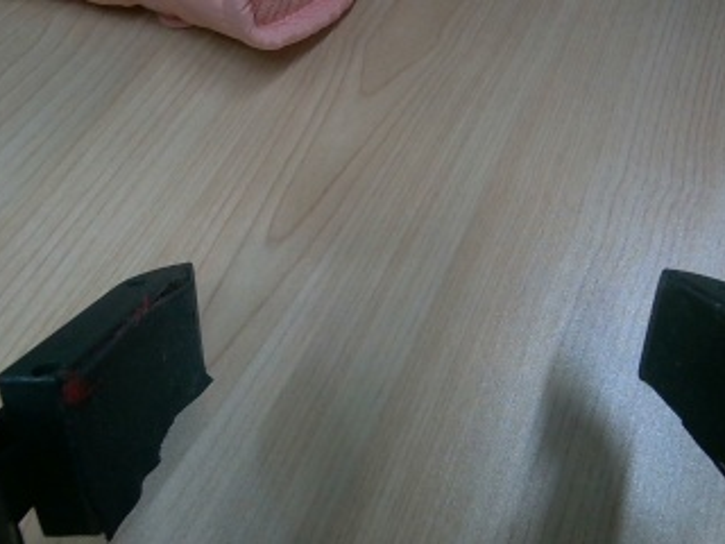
Range to pixel column 279, row 343? No need to be exact. Reply in plain English.
=> Somewhere near 12 cm.
As seen in the photo, which lies farther from the camera: pixel column 431, row 123 or pixel column 504, row 257? Reply in plain English.
=> Pixel column 431, row 123 is farther.
Let me know the depth of pixel column 322, row 114. No need to be exact. Reply in plain English.
=> It's about 16 cm away.
From this vantage point, how far off is pixel column 624, row 159? No need to be exact. Reply in plain English.
=> Maybe 14 cm.
From where this photo was taken, how far away is pixel column 590, row 264? No need to be exact. Reply in plain English.
=> 12 cm, roughly.
What depth does the camera see pixel column 617, row 69 at? No need to be exact. Reply in plain English.
=> It's 15 cm away.
